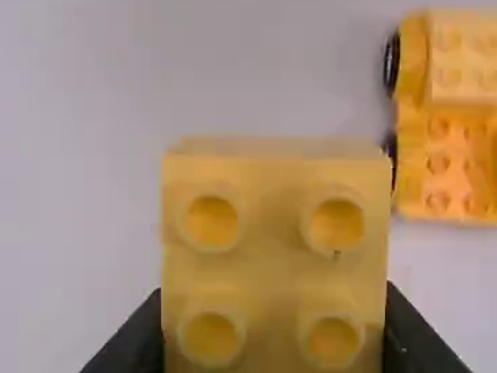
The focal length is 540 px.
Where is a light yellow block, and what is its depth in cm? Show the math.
Pixel: (276, 223)
Edge pixels: (163, 271), (385, 279)
Size in pixels = sqrt((385 - 163)^2 + (279 - 271)^2) = 222 px
Real size: about 3.2 cm
Distance = focal length * real size / size in pixels = 540 * 3.2 / 222 = 7.8 cm
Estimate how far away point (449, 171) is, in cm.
22.6
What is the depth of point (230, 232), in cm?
7.4
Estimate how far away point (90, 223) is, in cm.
25.0
